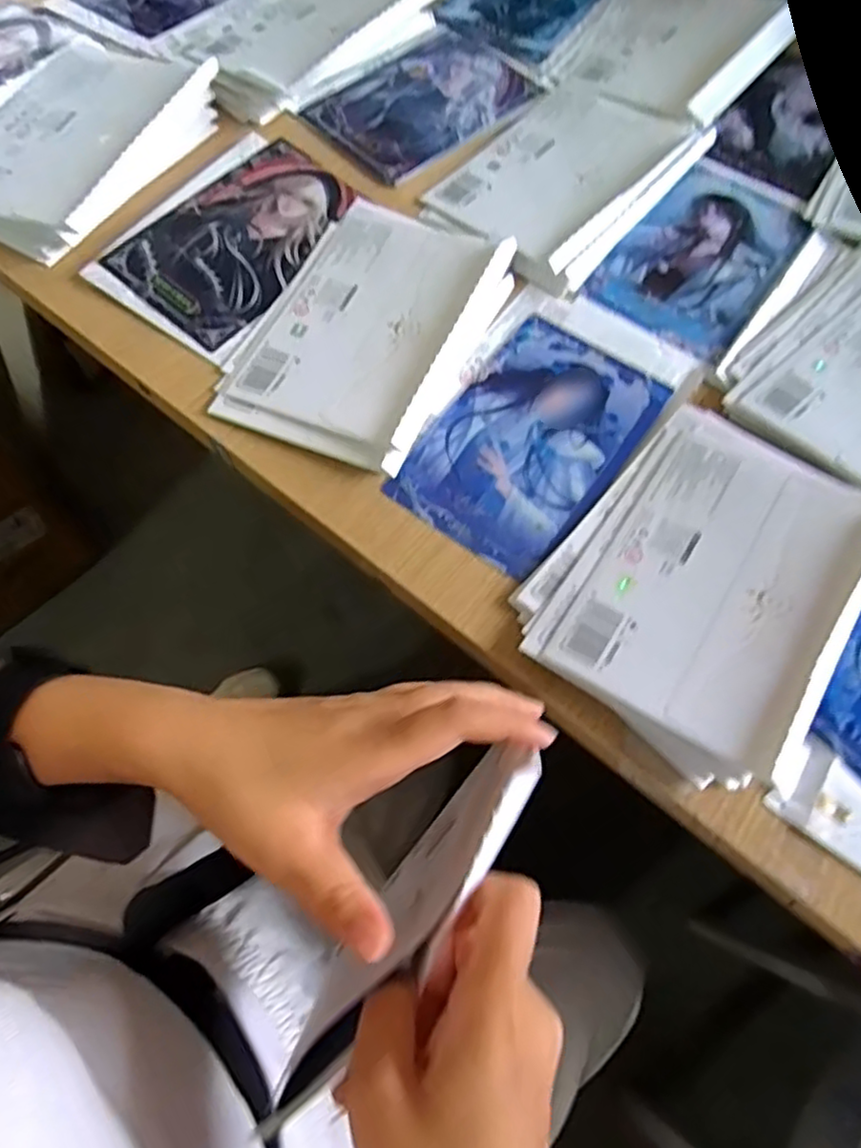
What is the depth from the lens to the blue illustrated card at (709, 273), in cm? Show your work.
Edges: (753, 189), (644, 330)
Physical size across the view ≈ 12.7 cm
Apparent size = √((753 - 644)² + (330 - 189)²) = 178 px
Focal length ≈ 680 px
Depth = focal length · physical size / apparent size = 680 · 12.7 / 178 = 48.5 cm
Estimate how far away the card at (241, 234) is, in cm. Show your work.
Edges: (151, 309), (326, 171)
Physical size across the view ≈ 15.5 cm
Apparent size = √((326 - 151)² + (309 - 171)²) = 223 px
Depth = focal length · physical size / apparent size = 680 · 15.5 / 223 = 47.3 cm
